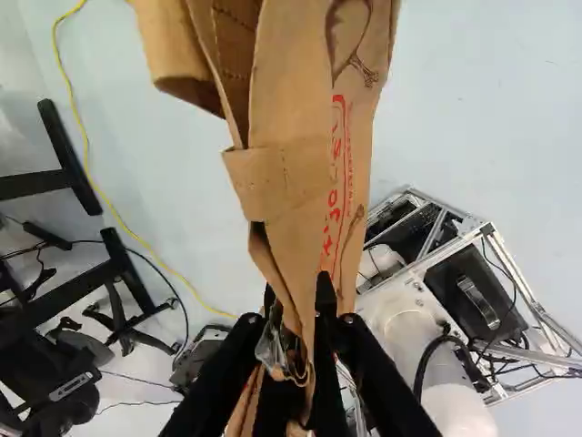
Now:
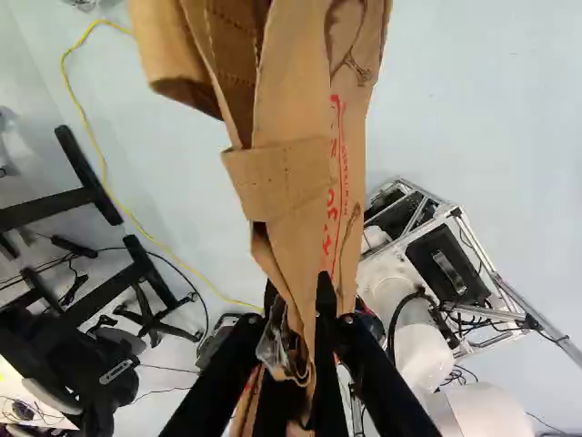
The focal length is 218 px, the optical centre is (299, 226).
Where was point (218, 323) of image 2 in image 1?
[199, 336]
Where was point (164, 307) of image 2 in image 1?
[139, 312]
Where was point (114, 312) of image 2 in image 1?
[83, 313]
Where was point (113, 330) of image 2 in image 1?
[76, 334]
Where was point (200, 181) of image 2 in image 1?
[193, 174]
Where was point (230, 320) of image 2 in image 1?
[212, 333]
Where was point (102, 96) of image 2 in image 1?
[93, 71]
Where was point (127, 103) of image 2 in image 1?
[120, 80]
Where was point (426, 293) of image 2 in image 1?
[452, 331]
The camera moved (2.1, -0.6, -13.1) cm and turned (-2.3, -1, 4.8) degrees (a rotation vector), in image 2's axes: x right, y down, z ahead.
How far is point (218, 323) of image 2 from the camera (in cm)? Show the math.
Same point in image 1: (199, 336)
Lens distortion: small
Without the rotation = (199, 336) rotated by (2.3, 1, -4.8) degrees = (214, 332)
Disparity in y = 332 - 323 = 9 px, too small to triangulate
Depth ≈ 151.8 cm
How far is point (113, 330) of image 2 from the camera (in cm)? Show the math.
Same point in image 1: (76, 334)
Lens distortion: too large to triangulate
Depth ≈ 116.7 cm
